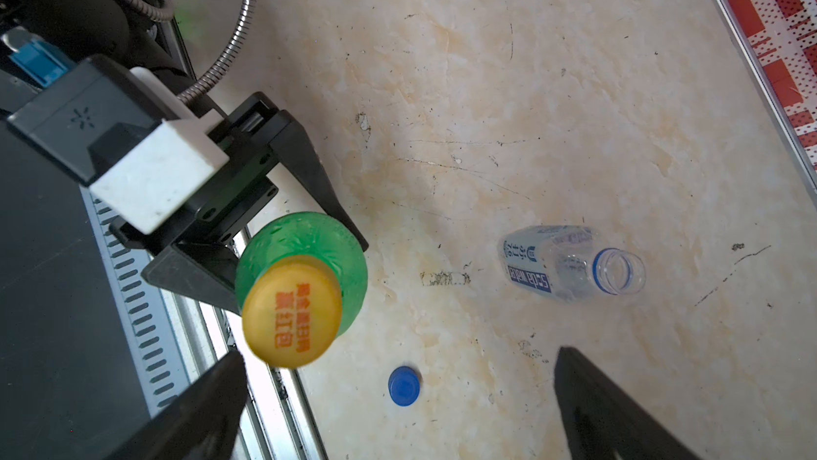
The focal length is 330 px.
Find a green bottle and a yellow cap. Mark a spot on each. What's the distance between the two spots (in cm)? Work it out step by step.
Green bottle: at (302, 262), depth: about 10.0 cm
Yellow cap: at (293, 308), depth: about 9.6 cm
Difference across the image: about 1.2 cm
Depth difference = 10.0 - 9.6 = 0.4 cm
Straight-line distance = sqrt(difference across the image^2 + depth difference^2) = sqrt(1.2^2 + 0.4^2) = 1.3 cm
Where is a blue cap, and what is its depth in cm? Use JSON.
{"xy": [404, 379], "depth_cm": 34.1}
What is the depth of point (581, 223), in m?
0.41
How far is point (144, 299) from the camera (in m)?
0.33
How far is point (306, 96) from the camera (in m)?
0.38
